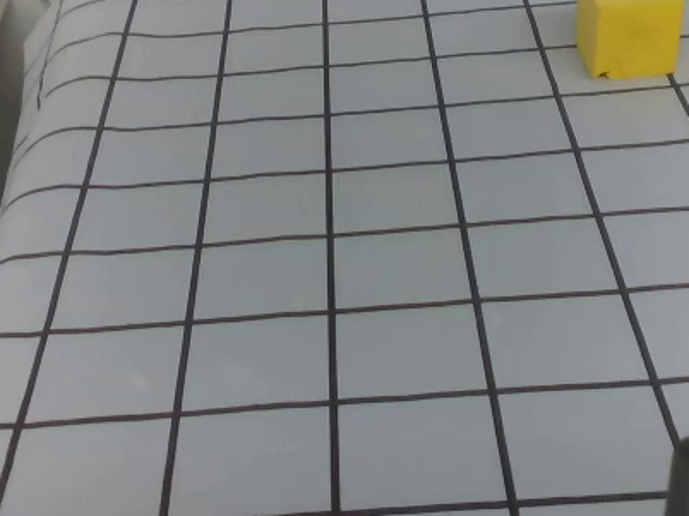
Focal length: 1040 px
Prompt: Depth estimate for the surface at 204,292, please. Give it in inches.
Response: 14.5 in

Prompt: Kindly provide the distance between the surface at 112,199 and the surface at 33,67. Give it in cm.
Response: 16.0 cm

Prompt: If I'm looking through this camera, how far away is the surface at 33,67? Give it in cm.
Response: 54.0 cm

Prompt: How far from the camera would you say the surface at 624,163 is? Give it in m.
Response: 0.410 m

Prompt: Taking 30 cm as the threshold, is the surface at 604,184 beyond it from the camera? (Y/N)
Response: Y

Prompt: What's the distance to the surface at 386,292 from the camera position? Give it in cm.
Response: 36.2 cm

